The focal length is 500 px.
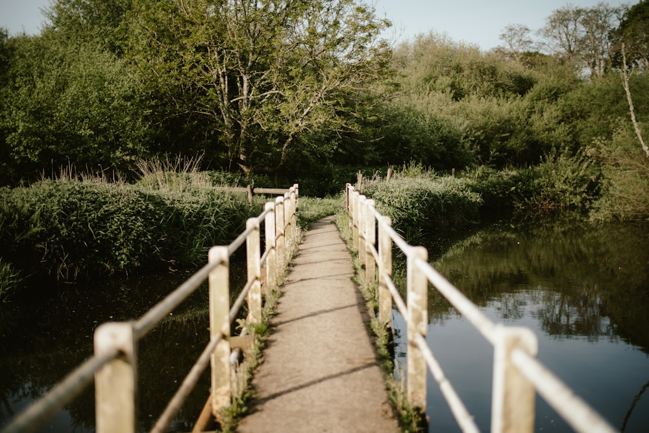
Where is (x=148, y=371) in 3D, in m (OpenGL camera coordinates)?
(-2.18, -1.92, -6.26)

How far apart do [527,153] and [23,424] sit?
36173 millimetres

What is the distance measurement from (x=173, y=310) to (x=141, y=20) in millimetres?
16556

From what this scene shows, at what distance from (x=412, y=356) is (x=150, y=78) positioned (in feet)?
65.9

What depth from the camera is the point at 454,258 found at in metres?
13.7

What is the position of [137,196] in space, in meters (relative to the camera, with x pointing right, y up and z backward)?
(-4.20, 0.45, -11.36)

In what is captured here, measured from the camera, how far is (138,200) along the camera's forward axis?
11.3 m

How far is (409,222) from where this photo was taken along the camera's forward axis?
15.7 meters

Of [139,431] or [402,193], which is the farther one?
[402,193]

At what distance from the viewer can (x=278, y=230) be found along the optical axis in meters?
8.44

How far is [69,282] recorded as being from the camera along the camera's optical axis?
10.2 meters

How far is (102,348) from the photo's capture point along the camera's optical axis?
187cm

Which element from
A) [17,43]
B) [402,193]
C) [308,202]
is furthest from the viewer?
[17,43]

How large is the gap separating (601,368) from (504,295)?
3.46m

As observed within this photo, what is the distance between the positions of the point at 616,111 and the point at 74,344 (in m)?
34.7

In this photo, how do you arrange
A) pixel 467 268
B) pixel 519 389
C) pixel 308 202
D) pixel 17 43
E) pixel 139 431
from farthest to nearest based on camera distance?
pixel 17 43
pixel 308 202
pixel 467 268
pixel 139 431
pixel 519 389

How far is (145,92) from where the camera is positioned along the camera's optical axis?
20.6 meters

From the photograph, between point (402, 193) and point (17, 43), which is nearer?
point (402, 193)

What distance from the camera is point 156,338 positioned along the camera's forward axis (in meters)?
7.45

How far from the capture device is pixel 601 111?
33.3 metres

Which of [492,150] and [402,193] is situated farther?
[492,150]

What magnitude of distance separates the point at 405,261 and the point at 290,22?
12.8m

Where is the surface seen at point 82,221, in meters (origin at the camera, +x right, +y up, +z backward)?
(-5.02, -0.11, -10.48)
